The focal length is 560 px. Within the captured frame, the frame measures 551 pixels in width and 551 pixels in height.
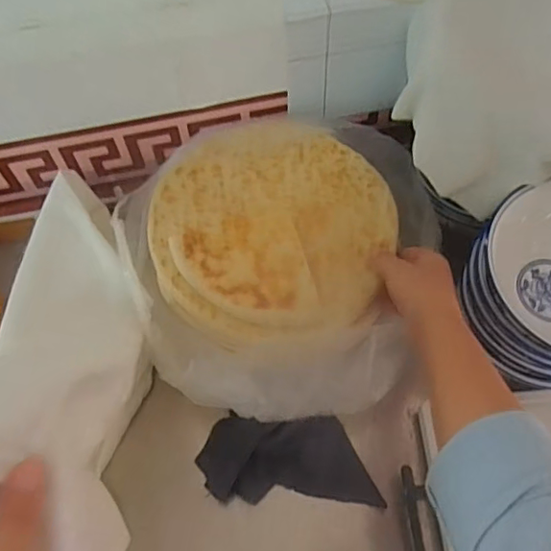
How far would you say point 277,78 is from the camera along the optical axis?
2.058 feet

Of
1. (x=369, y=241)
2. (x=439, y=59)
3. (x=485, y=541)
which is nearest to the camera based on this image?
(x=485, y=541)

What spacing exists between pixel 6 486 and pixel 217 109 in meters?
0.462

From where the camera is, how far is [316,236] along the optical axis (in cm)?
59.2

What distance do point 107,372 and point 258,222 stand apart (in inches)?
9.29

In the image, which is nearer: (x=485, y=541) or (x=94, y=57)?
(x=485, y=541)

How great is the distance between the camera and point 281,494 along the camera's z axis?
0.614 meters

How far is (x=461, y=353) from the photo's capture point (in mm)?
432

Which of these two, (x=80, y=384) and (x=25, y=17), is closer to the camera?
(x=80, y=384)

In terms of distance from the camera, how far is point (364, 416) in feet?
2.127

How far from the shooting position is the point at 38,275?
58.5cm

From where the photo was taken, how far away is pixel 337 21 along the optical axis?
579 mm

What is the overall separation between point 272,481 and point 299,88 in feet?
1.432

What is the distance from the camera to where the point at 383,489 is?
24.20 inches

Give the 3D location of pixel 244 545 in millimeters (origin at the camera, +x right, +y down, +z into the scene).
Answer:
(-33, 288, 601)

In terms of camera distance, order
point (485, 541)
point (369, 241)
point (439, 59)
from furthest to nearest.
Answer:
point (369, 241)
point (439, 59)
point (485, 541)

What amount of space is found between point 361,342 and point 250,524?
0.233m

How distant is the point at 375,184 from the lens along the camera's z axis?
605 mm

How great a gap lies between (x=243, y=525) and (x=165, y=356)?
0.203m

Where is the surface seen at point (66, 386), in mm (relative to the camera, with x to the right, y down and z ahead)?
(-130, 69, 352)

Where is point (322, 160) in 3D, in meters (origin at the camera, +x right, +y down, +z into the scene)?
(0.051, -0.127, 0.623)

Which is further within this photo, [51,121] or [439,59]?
[51,121]

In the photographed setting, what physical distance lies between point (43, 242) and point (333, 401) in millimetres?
345
